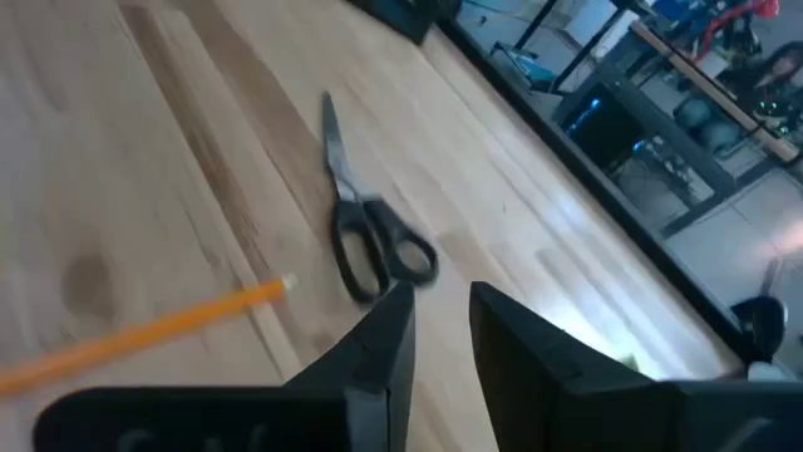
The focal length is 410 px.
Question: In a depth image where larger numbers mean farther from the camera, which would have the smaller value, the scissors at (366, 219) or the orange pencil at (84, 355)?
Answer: the orange pencil

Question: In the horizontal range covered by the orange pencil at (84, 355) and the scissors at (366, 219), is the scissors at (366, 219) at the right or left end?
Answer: right

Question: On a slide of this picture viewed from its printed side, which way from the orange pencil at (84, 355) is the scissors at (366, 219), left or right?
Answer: right

